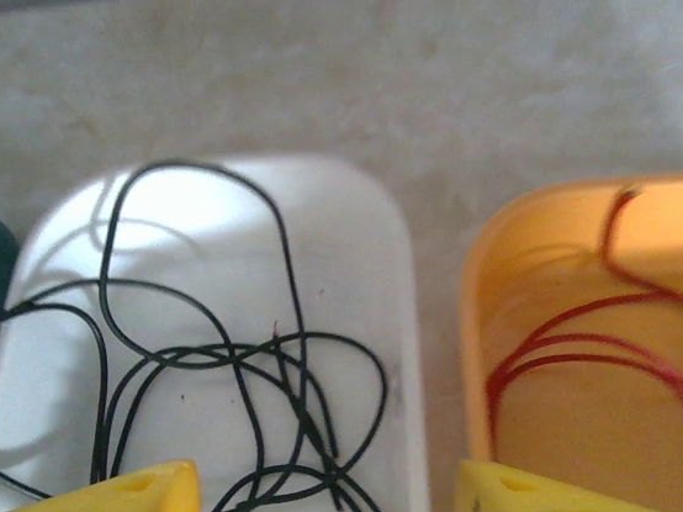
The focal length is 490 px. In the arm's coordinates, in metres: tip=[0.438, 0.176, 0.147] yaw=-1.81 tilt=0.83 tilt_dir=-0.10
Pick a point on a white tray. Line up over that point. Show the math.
White tray: at (196, 235)
Where the gripper would land: (367, 488)
Error right in the image ≈ -0.084 m
Error up in the image ≈ 0.124 m
Image right, in the arm's axes = (cos(yaw), sin(yaw)) = (cos(-1.81), sin(-1.81)) = (-0.237, -0.972)
Image up, in the arm's axes = (-sin(yaw), cos(yaw)) = (0.972, -0.237)
Move = error right · image right + error up · image up = -0.084 · (-0.237, -0.972) + 0.124 · (0.972, -0.237) = (0.140, 0.052) m
Target = tip + move = (0.438, 0.176) + (0.140, 0.052) = (0.578, 0.228) m
Length of the move = √(0.140² + 0.052²) = 0.149 m
Lined up to begin with (within 0.02 m)? 0.149 ≥ 0.02, so no
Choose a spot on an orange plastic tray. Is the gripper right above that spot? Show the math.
Orange plastic tray: at (604, 428)
Where the gripper would land: (367, 488)
Error right in the image ≈ 0.105 m
Error up in the image ≈ 0.024 m
Image right, in the arm's axes = (cos(yaw), sin(yaw)) = (cos(-1.81), sin(-1.81)) = (-0.237, -0.972)
Image up, in the arm's axes = (-sin(yaw), cos(yaw)) = (0.972, -0.237)
Move = error right · image right + error up · image up = 0.105 · (-0.237, -0.972) + 0.024 · (0.972, -0.237) = (-0.002, -0.108) m
Target = tip + move = (0.438, 0.176) + (-0.002, -0.108) = (0.436, 0.068) m
Length of the move = √((-0.002)² + (-0.108)²) = 0.108 m
Lined up (within 0.02 m)? 0.108 ≥ 0.02, so no
